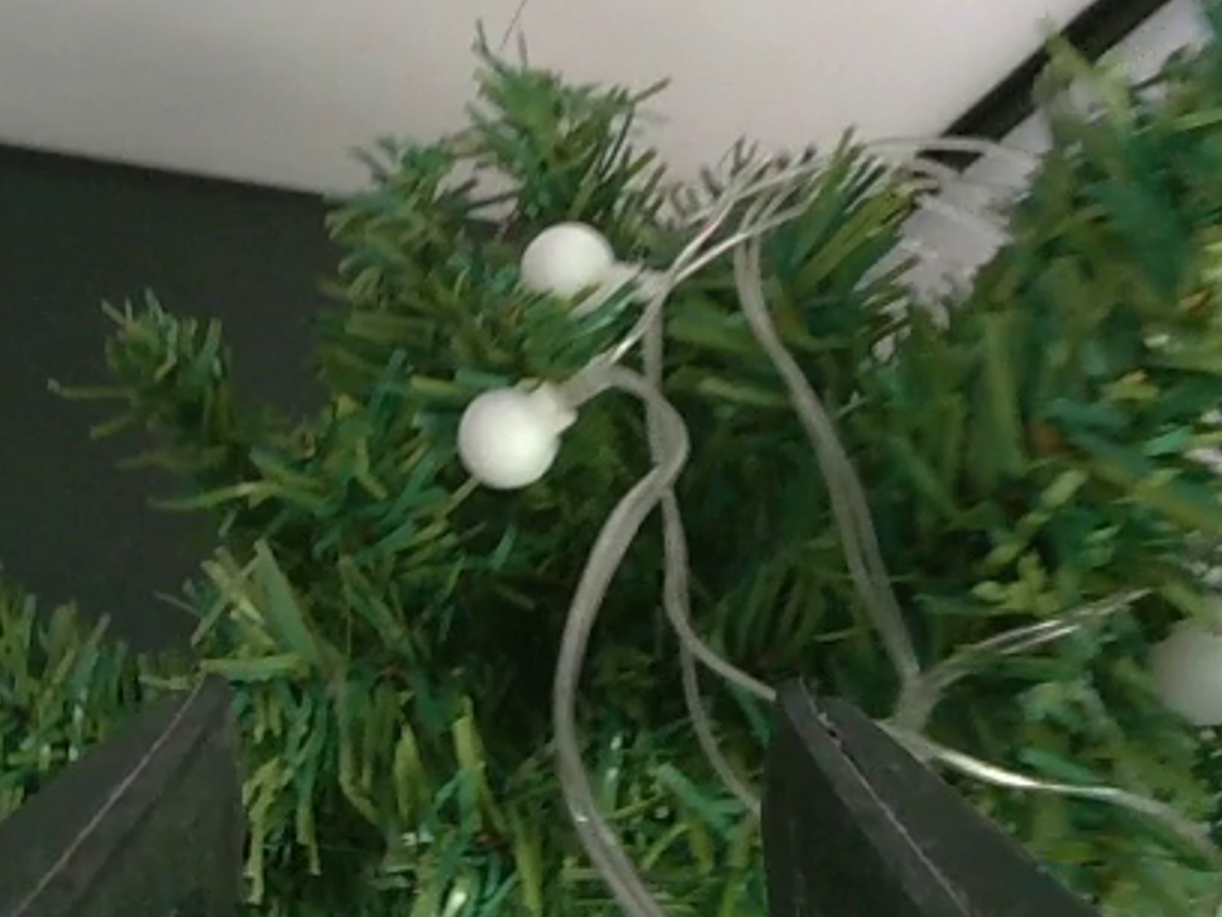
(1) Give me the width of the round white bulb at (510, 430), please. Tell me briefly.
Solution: The real-world width of the round white bulb at (510, 430) is close to 1.5 cm.
